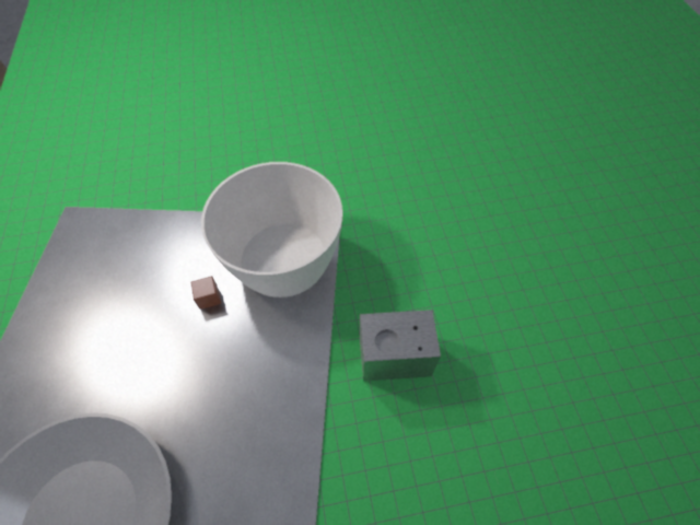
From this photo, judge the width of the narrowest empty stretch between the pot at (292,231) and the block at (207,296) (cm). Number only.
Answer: 1.8
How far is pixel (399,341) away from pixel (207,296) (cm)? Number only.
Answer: 19.5
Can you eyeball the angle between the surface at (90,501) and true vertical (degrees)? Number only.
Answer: 90
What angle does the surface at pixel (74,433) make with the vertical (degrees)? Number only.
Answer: 54
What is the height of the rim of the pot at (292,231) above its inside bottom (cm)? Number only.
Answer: 7.7
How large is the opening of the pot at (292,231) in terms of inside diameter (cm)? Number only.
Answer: 12.7
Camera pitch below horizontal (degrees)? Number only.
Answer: 58
